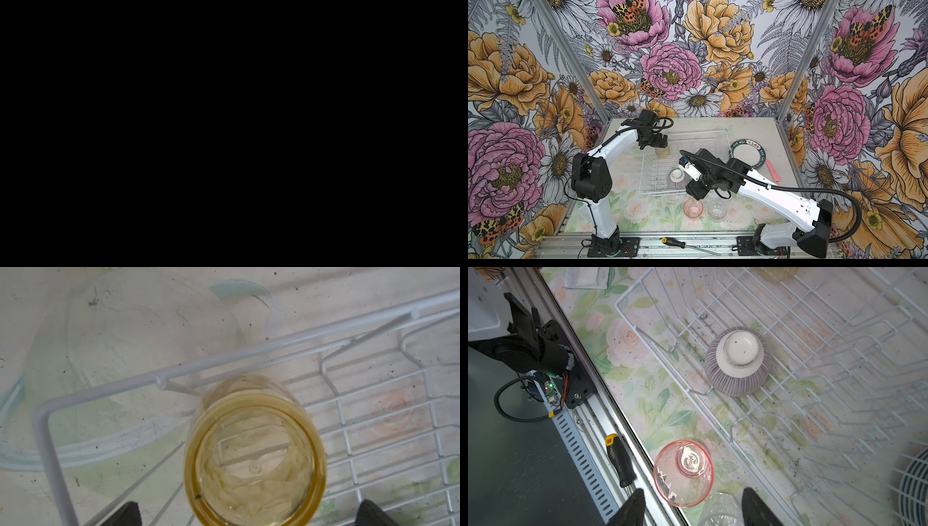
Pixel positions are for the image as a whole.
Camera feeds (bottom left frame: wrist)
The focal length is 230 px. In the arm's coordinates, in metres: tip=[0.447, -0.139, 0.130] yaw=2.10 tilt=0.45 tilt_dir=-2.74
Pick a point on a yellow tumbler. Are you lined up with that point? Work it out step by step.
Yellow tumbler: at (255, 468)
Spot straight below the gripper: (247, 513)
Error right in the image ~ 0.014 m
Error up in the image ~ -0.023 m, after correcting for the viewing angle (in raw pixels, the point is above the landing spot)
Image right, in the arm's axes = (cos(yaw), sin(yaw)) = (cos(2.10), sin(2.10)) = (-0.505, 0.863)
Image up, in the arm's axes = (-sin(yaw), cos(yaw)) = (-0.863, -0.505)
Move = error right * image right + error up * image up = 0.014 * (-0.505, 0.863) + (-0.023) * (-0.863, -0.505) = (0.013, 0.024) m
Goal = tip + move = (0.447, -0.139) + (0.013, 0.024) = (0.460, -0.115) m
Distance to move = sqrt(0.013**2 + 0.024**2) = 0.027 m
Lined up (within 0.02 m)? 0.027 >= 0.02, so no
